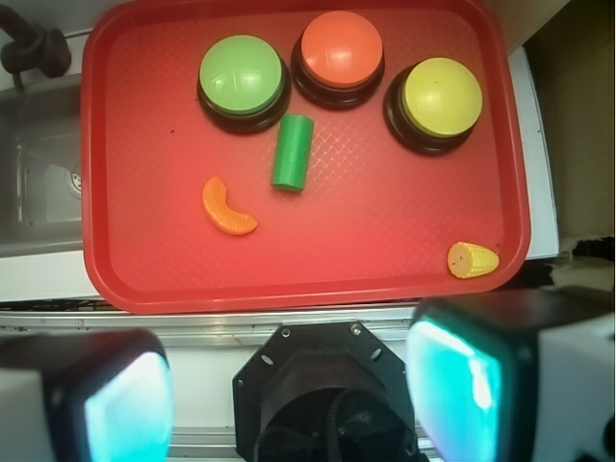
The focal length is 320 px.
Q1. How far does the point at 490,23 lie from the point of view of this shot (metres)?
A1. 0.301

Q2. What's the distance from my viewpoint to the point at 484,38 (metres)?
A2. 0.308

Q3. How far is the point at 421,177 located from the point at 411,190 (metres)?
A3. 0.016

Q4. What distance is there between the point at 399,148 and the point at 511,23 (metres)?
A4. 0.172

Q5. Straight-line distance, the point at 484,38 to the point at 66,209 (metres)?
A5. 0.454

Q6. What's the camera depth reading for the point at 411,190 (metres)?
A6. 0.302

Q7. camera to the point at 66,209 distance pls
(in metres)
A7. 0.294

